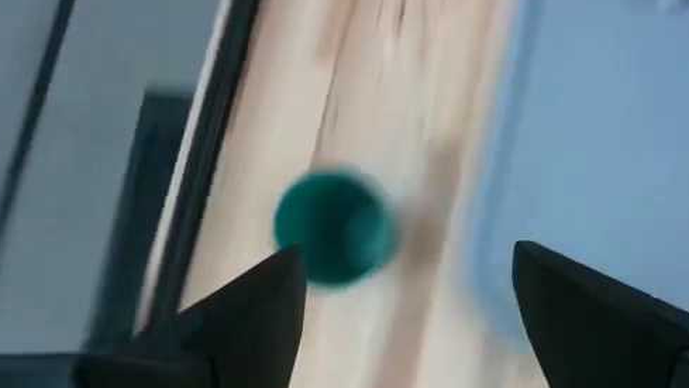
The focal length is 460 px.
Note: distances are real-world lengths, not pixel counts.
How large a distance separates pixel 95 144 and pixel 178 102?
1068 millimetres

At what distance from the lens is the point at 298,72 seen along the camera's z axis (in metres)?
0.433

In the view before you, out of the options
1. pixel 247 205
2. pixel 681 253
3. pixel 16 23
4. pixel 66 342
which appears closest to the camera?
pixel 681 253

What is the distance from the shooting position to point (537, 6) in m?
0.372

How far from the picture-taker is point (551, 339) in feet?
0.288

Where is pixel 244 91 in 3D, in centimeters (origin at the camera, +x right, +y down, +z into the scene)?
(-9.7, -10.0, 44.7)

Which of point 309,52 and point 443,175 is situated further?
point 309,52

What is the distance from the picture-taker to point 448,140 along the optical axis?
381mm

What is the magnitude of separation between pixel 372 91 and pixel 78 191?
1.588 m

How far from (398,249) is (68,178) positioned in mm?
1669

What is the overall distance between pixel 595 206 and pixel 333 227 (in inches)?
8.16

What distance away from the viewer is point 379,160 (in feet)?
1.302

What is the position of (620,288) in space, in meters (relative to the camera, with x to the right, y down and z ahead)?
(0.048, 0.016, 0.077)

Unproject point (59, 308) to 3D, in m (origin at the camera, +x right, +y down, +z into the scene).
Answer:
(-0.973, 0.390, 1.606)

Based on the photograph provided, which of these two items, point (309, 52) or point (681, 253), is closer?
point (681, 253)

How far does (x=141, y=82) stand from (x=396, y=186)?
1527 millimetres

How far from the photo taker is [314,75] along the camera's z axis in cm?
42.7

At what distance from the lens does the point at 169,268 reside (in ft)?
1.412

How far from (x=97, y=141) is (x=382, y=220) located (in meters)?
1.588

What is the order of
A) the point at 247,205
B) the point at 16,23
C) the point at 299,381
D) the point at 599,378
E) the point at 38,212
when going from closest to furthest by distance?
the point at 599,378
the point at 299,381
the point at 247,205
the point at 38,212
the point at 16,23

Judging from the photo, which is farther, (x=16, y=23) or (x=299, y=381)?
(x=16, y=23)

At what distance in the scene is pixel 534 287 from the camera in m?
0.093

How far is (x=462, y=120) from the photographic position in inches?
14.94
